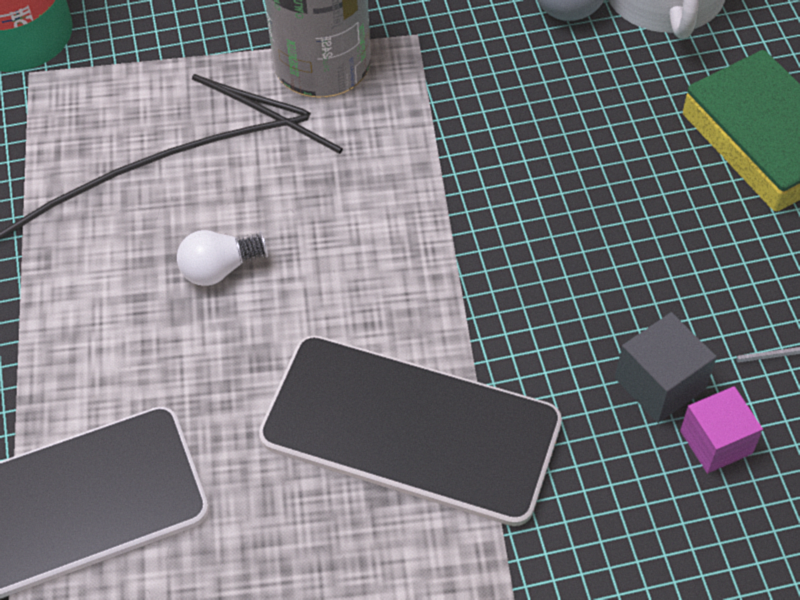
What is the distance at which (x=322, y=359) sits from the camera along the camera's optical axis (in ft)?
2.680

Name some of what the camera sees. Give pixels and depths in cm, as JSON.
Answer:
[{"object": "phone", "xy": [412, 429], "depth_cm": 79.1}]

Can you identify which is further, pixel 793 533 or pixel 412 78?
pixel 412 78

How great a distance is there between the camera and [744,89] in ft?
2.961

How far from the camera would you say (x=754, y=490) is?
777 millimetres

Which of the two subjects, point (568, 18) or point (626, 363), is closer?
point (626, 363)

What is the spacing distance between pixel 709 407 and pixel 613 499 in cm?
7.3

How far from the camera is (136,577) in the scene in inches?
29.67

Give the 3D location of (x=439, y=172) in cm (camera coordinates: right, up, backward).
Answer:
(2.5, 8.2, -90.2)

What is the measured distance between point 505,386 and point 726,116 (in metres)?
0.234

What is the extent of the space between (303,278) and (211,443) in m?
0.123

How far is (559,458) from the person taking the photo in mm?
790

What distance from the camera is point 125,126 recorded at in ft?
3.044

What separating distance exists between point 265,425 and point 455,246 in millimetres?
171

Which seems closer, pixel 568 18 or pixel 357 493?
pixel 357 493

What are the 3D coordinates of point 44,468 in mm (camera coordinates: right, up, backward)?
(-198, -94, -781)

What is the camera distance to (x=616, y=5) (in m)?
0.976

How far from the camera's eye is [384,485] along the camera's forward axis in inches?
30.61
